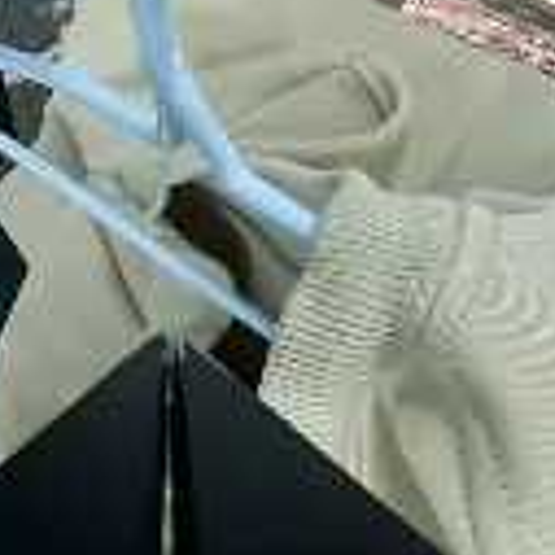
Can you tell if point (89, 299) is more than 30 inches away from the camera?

Nope

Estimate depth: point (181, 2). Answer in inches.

Around 17.1 inches

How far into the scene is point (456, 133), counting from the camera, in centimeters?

Around 45.7 centimeters

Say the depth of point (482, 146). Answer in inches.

Around 18.0 inches

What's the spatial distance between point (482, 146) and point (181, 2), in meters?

Around 0.148 meters

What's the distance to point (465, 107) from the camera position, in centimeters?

Around 46.3 centimeters

